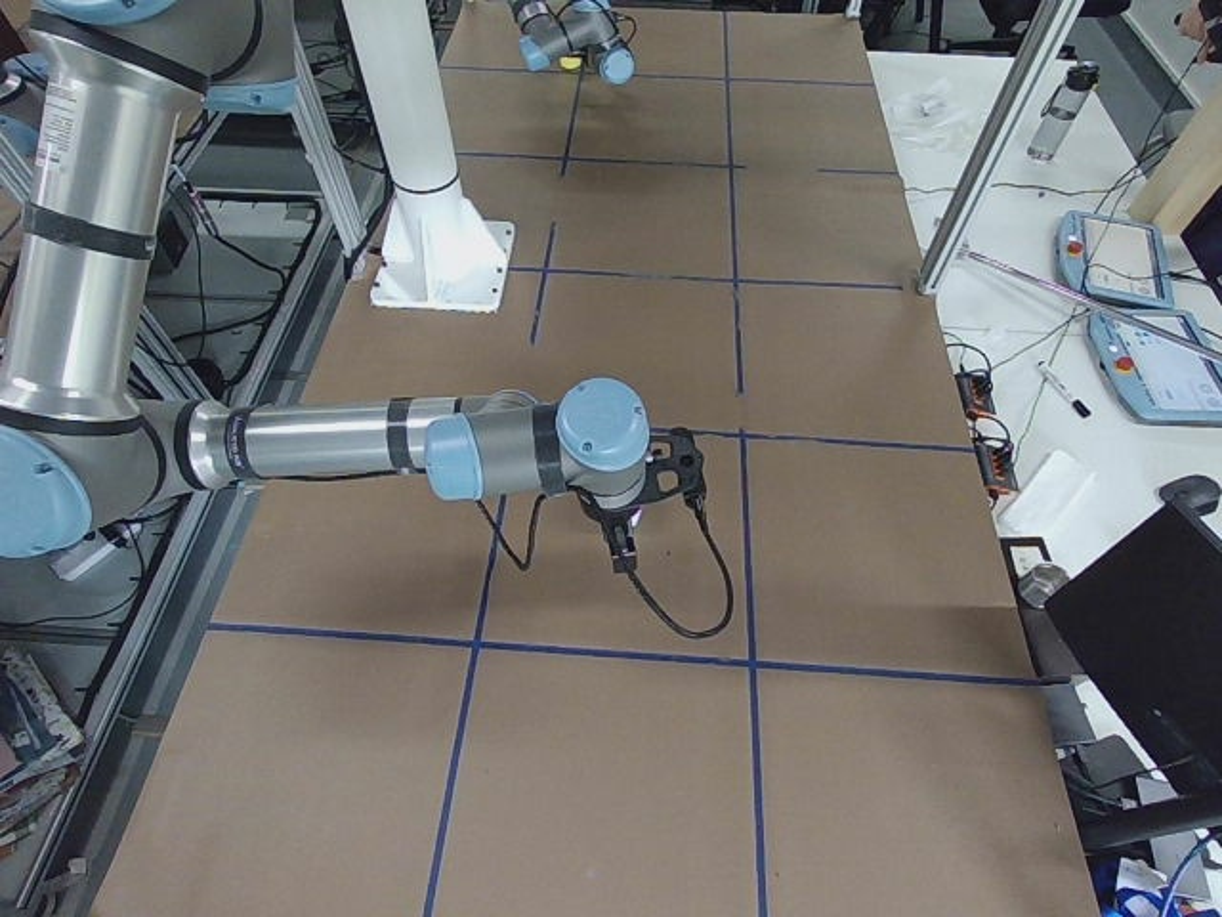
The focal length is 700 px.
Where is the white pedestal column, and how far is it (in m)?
(436, 251), 1.371 m
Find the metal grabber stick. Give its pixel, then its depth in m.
(1018, 274), 1.630 m
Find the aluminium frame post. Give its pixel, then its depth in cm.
(1049, 33), 101.6 cm
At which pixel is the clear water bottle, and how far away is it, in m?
(1066, 102), 1.811 m
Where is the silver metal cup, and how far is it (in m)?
(1041, 581), 1.100 m
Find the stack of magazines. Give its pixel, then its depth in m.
(39, 742), 1.519 m
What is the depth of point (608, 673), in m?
0.999
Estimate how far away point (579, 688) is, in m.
0.984
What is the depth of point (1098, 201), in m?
1.775
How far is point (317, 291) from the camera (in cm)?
262.6
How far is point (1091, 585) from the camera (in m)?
0.910
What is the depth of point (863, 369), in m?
1.327
